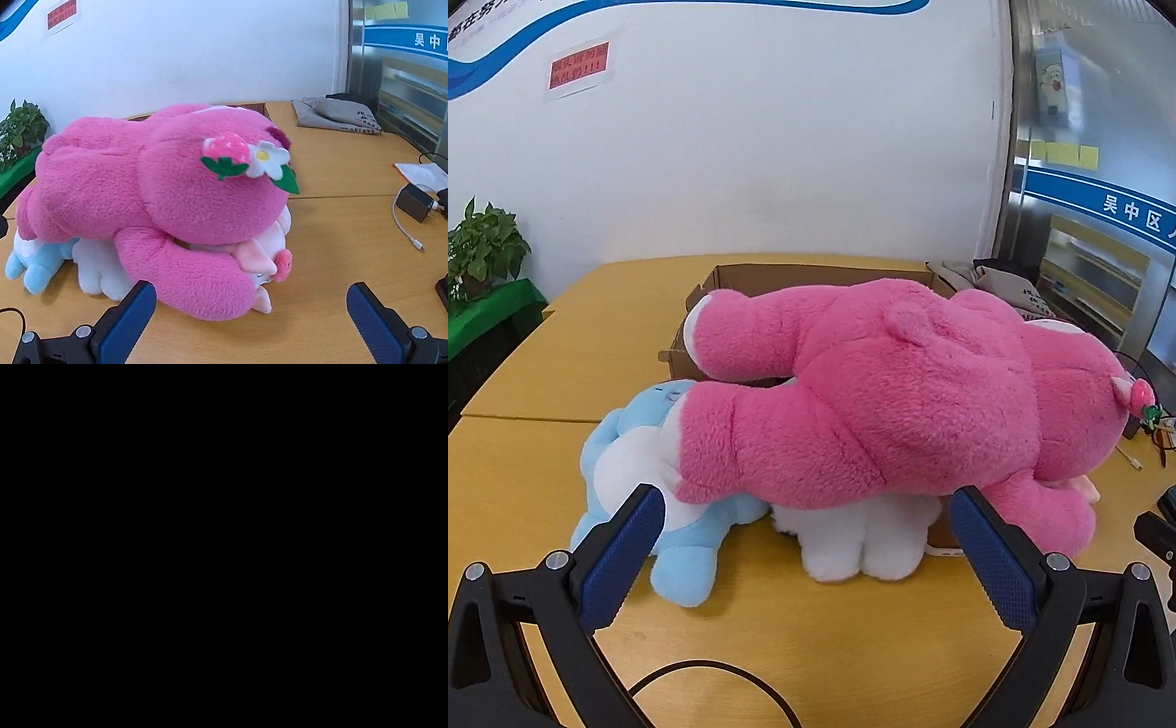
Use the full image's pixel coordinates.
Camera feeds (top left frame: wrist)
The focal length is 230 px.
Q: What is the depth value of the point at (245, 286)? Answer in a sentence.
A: From the lens, the point at (245, 286) is about 6.8in away.
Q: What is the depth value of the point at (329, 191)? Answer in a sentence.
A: From the lens, the point at (329, 191) is about 15.8in away.
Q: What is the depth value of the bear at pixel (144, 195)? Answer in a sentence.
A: From the lens, the bear at pixel (144, 195) is about 7.2in away.
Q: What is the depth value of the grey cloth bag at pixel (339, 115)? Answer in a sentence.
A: From the lens, the grey cloth bag at pixel (339, 115) is about 27.5in away.
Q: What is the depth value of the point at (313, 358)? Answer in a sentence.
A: From the lens, the point at (313, 358) is about 6.6in away.
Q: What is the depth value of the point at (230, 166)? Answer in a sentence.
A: From the lens, the point at (230, 166) is about 5.1in away.
